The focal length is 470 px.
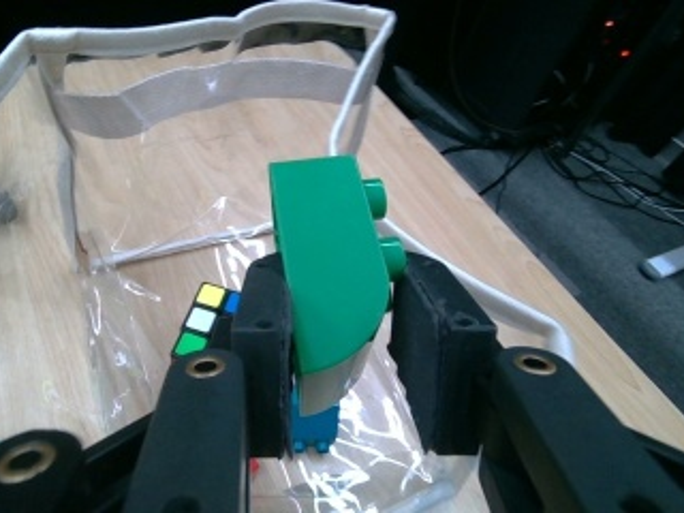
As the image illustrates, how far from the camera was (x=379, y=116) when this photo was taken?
0.553 metres

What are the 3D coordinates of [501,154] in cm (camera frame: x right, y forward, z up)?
(58.7, 177.8, 37.7)

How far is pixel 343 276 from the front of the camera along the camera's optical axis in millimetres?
93

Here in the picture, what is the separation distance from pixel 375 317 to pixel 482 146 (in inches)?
70.54

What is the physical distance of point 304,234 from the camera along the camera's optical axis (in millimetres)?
97

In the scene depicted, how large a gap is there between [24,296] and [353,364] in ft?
1.039

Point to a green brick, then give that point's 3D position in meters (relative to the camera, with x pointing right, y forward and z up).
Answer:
(330,257), at (-0.003, 0.095, 0.000)

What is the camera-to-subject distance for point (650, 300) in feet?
4.856

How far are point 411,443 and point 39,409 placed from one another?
0.790 feet

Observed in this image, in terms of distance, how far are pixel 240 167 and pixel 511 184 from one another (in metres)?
1.430

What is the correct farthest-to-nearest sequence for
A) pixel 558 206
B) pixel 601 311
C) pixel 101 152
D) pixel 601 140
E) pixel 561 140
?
pixel 601 140 > pixel 561 140 > pixel 558 206 > pixel 601 311 > pixel 101 152

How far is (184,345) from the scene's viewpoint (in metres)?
0.260

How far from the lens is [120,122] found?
21.3 centimetres

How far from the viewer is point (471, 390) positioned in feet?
0.254

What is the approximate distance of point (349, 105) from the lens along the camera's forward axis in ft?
0.664

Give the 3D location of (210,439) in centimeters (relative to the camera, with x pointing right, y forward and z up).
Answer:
(-1.6, 5.4, -2.2)

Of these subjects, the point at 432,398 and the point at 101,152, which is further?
the point at 101,152

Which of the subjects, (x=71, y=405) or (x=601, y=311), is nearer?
(x=71, y=405)
